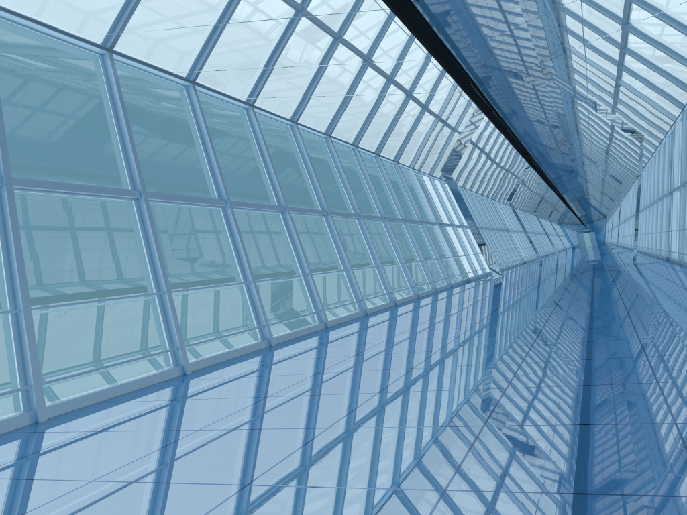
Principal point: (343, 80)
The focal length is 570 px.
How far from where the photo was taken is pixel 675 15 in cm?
909

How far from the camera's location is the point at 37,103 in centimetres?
5231

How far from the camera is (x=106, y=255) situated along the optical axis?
45900 mm

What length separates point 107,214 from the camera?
4700 cm

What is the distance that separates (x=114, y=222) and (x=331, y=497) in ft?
160

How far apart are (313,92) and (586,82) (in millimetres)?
5417

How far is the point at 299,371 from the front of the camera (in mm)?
5980

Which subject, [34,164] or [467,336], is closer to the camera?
[467,336]

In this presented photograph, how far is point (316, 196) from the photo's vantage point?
43.1 ft

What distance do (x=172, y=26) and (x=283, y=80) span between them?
2.77 meters

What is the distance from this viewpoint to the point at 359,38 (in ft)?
23.6

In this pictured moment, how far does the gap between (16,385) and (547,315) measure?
5153 centimetres

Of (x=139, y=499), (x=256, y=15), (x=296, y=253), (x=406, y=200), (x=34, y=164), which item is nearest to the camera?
(x=139, y=499)

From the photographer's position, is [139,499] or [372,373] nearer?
[139,499]

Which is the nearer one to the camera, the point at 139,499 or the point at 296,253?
the point at 139,499

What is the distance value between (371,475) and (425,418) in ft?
3.22

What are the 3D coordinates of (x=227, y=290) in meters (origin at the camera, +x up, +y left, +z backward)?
(-14.14, 7.81, -38.33)

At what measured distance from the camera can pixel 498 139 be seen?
14298 mm

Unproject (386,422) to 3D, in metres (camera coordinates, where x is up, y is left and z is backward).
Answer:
(-2.20, -0.27, -3.64)

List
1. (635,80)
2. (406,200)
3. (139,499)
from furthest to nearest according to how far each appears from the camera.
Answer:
(406,200)
(635,80)
(139,499)

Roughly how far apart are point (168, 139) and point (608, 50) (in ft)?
138

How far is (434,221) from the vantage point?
21.9 meters

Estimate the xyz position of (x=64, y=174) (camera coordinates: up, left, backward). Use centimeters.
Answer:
(-820, 2451, -4982)
